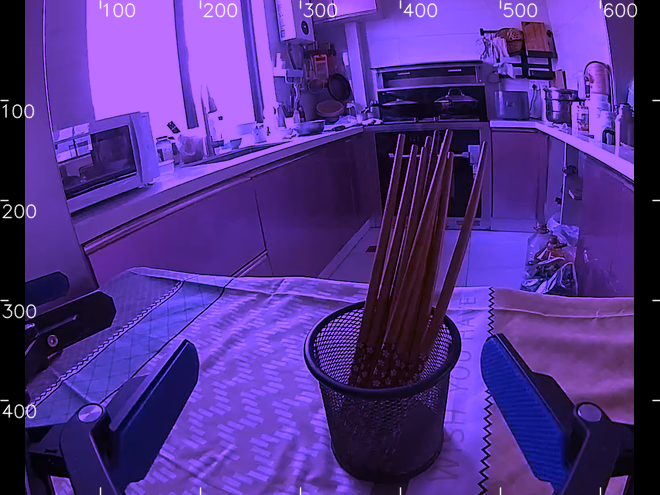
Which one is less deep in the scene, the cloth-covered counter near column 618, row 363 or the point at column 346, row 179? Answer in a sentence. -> That would be the cloth-covered counter near column 618, row 363.
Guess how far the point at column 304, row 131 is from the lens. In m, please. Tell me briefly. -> About 2.12m from the camera.
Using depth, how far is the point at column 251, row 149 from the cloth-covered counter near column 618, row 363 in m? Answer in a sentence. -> It comes to 1.94m.
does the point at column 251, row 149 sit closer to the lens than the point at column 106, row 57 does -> nope
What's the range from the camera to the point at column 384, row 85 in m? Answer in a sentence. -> It's about 2.65m away.
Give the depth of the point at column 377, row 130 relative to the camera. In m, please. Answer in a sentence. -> The depth is 2.35m.
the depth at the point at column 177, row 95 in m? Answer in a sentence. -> Its depth is about 1.69m.
